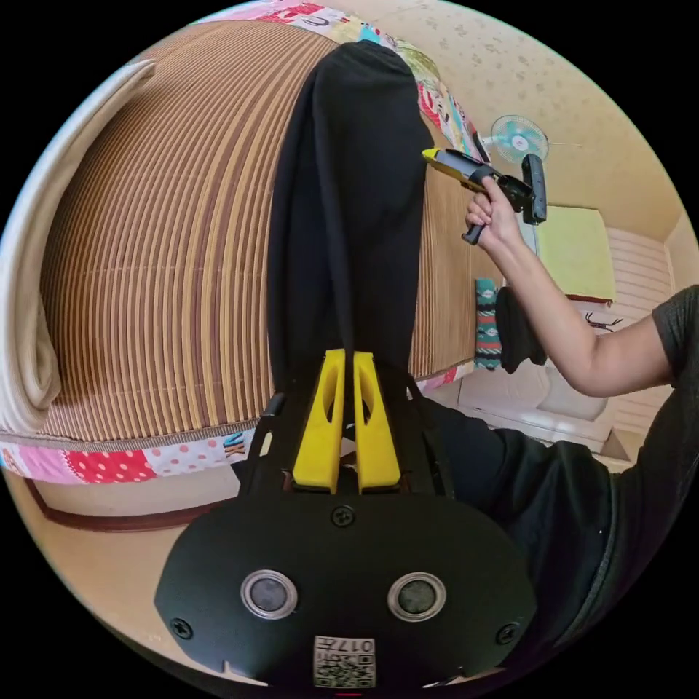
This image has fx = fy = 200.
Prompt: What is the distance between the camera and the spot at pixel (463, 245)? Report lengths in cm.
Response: 65.0 cm

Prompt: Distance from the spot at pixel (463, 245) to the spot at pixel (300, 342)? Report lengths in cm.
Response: 74.9 cm

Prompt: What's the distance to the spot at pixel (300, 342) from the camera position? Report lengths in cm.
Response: 25.8 cm

